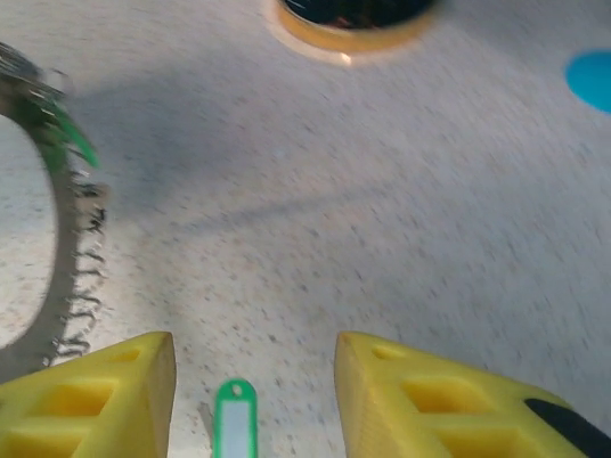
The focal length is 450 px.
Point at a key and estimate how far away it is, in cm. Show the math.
Location: (235, 426)
Endpoints: (214, 418), (257, 418)
Size in the image = 257 - 214 = 43 px
True size ~ 2.3 cm
Distance from the camera = focal length * true size / size in the image = 450 * 2.3 / 43 = 24.1 cm
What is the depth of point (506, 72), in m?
0.364
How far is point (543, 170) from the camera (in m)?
0.310
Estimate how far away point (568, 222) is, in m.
0.287
